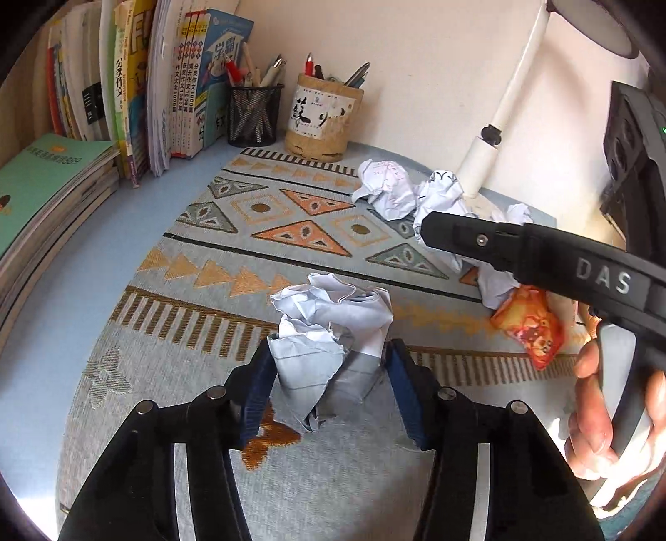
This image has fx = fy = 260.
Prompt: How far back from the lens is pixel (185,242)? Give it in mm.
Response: ~184 mm

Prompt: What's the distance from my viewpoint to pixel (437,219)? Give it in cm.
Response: ~11.9 cm

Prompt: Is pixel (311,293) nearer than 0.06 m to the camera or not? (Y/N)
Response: N

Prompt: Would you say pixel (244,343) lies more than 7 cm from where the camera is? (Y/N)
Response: Y

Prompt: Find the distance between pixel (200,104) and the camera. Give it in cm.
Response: ~24.0 cm

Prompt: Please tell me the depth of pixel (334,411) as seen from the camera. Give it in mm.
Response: ~100 mm

